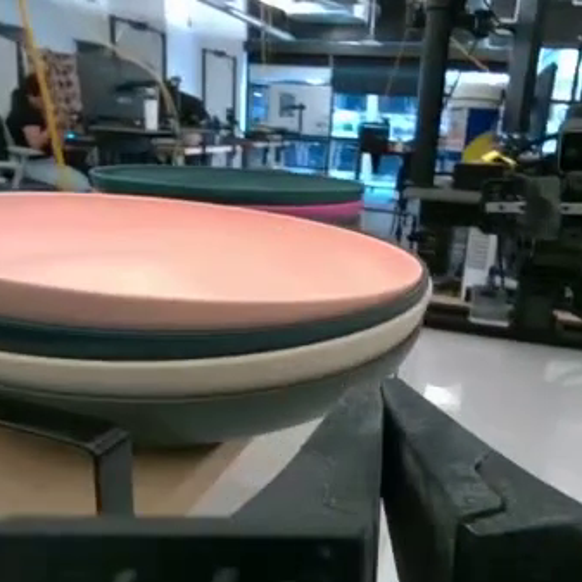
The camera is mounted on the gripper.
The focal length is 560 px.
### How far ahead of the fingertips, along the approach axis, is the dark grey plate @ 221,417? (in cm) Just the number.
3.1

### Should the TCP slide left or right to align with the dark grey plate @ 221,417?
left

